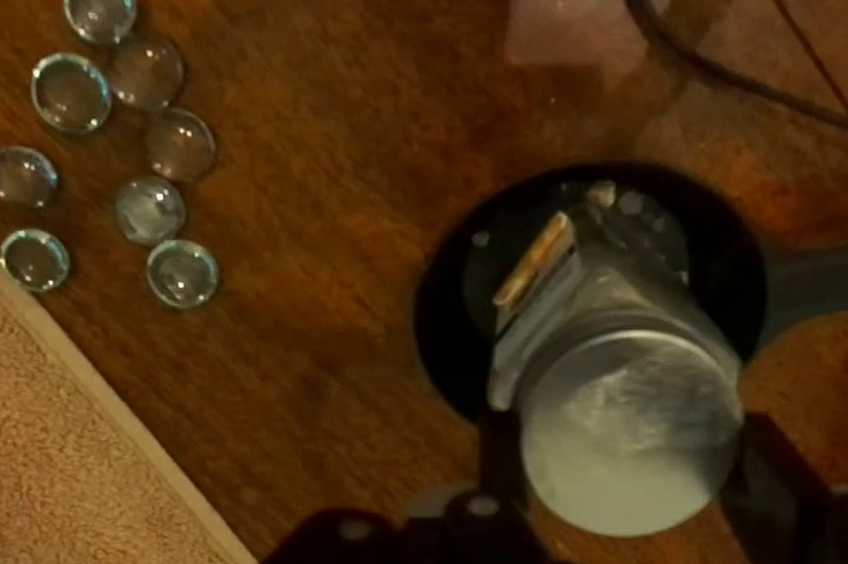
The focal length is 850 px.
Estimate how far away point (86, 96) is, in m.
0.235
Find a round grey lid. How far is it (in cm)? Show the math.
Location: (631, 410)
Edge pixels: (622, 325), (641, 534)
Span in pixels = √((641 − 622)² + (534 − 325)²) = 210 px
True span ≈ 4.2 cm
Distance = focal length × true span / span in pixels = 850 × 4.2 / 210 = 17.0 cm
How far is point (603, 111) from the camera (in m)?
0.242
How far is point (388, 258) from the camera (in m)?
0.258
